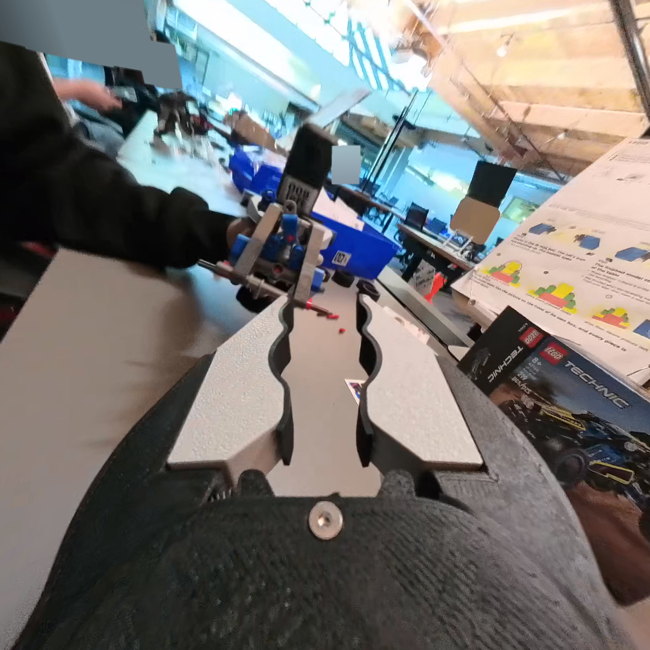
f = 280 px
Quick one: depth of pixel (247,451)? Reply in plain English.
The z-distance from the camera to pixel (247,451) is 7 centimetres.
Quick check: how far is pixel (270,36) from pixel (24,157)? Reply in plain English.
From pixel (270,36) to pixel (24,157) it is 624 centimetres.
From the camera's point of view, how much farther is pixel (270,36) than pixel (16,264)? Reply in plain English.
Behind pixel (16,264), at a greater camera distance, sits pixel (270,36), by 425 centimetres.
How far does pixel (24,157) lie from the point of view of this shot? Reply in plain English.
From where the picture was taken, pixel (24,157) is about 25 centimetres away.
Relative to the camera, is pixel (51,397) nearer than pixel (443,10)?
Yes
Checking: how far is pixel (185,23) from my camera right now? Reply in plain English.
The distance from the camera to pixel (185,23) is 423 centimetres.
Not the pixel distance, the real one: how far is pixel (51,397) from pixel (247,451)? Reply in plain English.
The direct distance between pixel (51,397) and pixel (247,451) works out to 18 centimetres.
